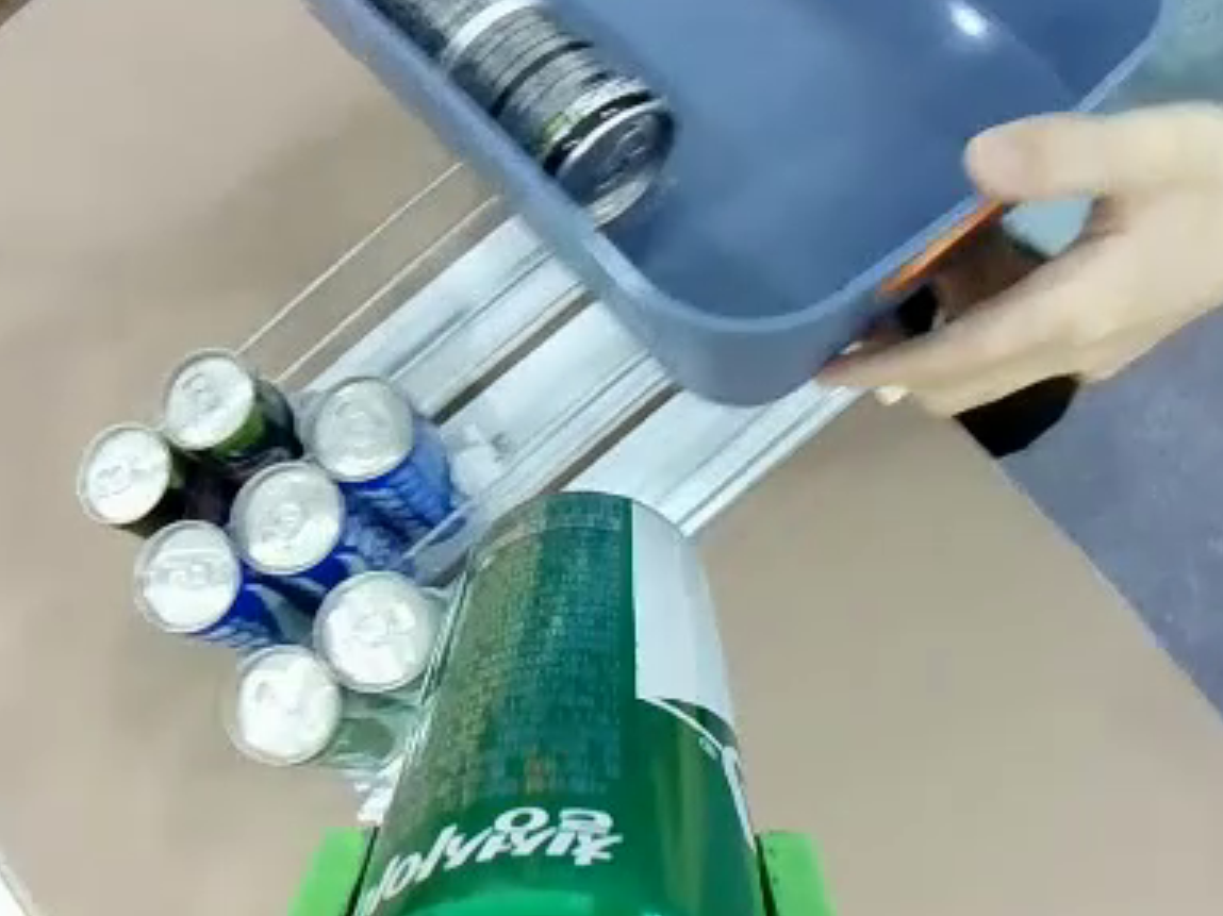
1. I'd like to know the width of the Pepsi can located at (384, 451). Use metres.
0.05
